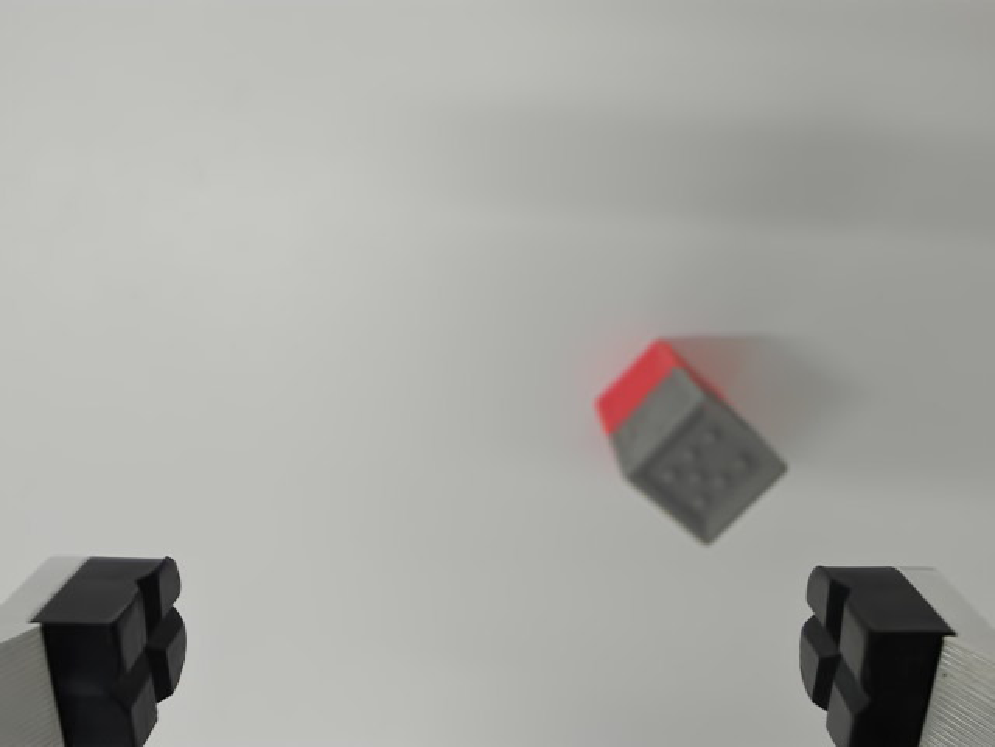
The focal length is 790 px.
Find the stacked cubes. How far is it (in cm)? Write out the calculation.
Pixel: (689, 444)
Opposite edges: (638, 488), (724, 401)
Apparent size = sqrt((724 - 638)^2 + (488 - 401)^2) = 122 px
True size ≈ 5.7 cm
Depth = focal length * true size / apparent size = 790 * 5.7 / 122 = 36.9 cm
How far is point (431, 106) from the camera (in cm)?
42.3
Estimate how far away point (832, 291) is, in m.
0.451
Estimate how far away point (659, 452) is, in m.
0.365
